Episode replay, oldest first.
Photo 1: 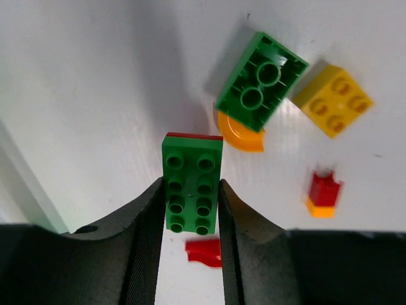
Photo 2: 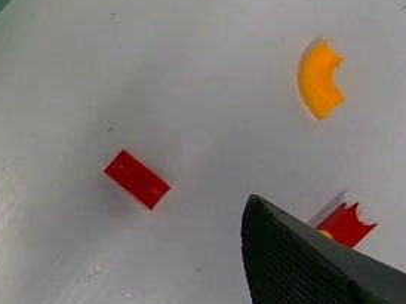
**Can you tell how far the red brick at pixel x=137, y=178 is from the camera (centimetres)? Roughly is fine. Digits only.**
30

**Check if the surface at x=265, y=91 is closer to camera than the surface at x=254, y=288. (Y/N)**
N.

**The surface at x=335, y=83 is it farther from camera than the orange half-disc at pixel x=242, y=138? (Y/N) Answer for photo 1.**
N.

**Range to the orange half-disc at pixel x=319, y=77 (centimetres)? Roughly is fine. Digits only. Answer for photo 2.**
33

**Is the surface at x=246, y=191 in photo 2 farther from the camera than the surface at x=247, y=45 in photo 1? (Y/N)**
Y.

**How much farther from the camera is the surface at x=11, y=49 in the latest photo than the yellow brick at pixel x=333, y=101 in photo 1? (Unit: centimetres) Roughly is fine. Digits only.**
16

